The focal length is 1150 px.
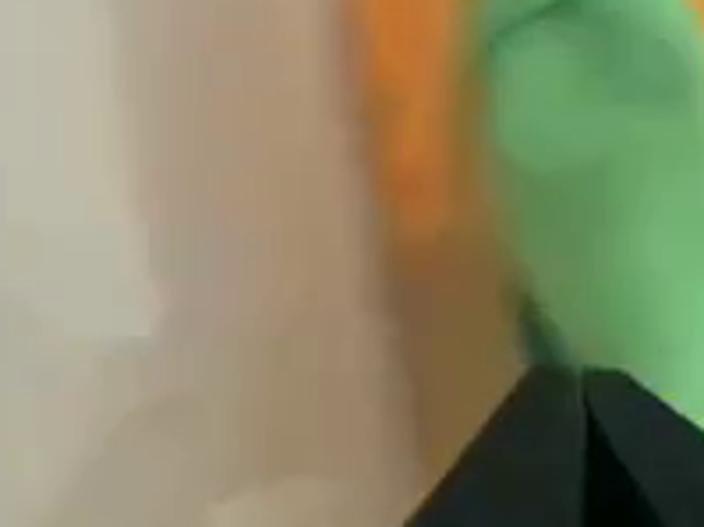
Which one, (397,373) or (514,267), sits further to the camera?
(397,373)

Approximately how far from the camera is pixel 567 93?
0.875 ft

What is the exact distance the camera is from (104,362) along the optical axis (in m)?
0.298

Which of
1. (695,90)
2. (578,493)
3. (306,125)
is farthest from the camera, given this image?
(306,125)

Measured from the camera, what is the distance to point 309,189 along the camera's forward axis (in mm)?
324

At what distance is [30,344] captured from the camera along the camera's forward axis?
0.289 meters

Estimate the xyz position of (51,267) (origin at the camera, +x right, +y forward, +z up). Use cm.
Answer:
(-7.2, 29.2, -0.1)

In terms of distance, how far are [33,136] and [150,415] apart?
75 mm

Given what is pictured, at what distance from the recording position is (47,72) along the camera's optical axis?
0.959ft

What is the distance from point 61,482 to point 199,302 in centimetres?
5.6

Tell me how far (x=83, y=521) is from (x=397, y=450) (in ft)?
0.293

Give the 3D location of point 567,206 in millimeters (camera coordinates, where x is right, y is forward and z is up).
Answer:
(50, 263, 13)

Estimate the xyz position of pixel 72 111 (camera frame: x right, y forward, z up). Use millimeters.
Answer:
(-68, 295, 38)

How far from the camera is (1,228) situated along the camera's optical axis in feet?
0.940

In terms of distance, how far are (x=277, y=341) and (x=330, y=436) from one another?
0.031 meters

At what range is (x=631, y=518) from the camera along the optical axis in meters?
0.084

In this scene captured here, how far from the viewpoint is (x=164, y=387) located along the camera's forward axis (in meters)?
0.304

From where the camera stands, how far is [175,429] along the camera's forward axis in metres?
0.305

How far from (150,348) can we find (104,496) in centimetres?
3.8

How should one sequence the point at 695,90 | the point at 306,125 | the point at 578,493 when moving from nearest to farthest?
the point at 578,493, the point at 695,90, the point at 306,125

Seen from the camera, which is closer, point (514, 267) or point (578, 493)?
point (578, 493)

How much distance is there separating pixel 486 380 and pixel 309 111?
89 mm

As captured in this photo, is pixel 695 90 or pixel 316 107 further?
pixel 316 107
